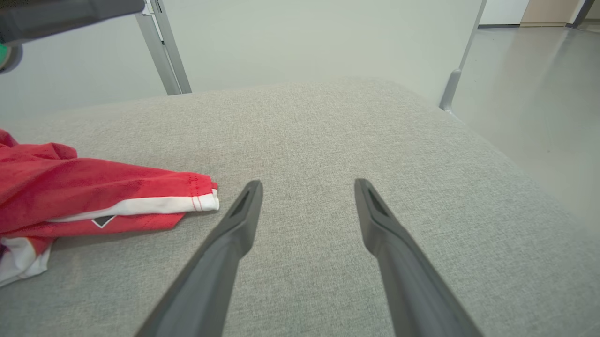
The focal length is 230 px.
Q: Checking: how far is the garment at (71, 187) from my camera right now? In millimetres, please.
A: about 175 mm
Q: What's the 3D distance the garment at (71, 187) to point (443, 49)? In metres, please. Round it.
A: about 1.03 m
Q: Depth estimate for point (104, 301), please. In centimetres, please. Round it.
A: about 15 cm
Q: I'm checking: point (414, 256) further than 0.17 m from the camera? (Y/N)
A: N
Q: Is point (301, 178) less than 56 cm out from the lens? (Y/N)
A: Y
